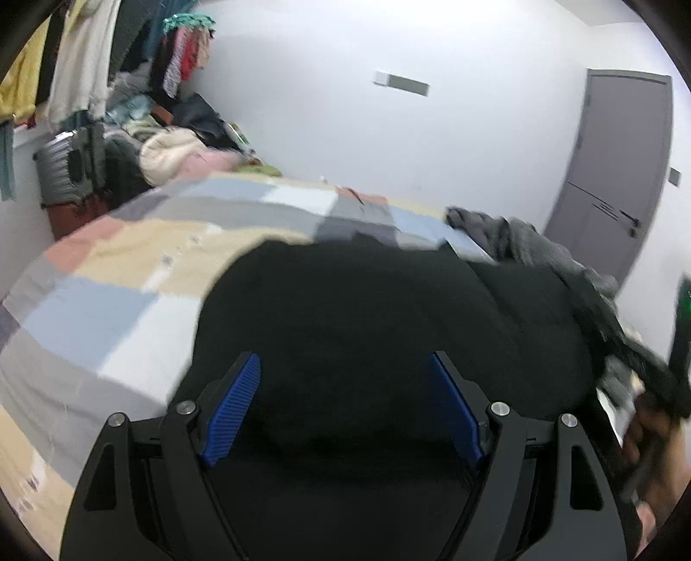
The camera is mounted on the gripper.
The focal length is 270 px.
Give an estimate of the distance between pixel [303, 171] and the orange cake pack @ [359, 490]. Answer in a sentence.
I don't see an orange cake pack.
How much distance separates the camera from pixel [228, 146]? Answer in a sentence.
Measured from the camera, pixel [228, 146] is 4.7 feet away.
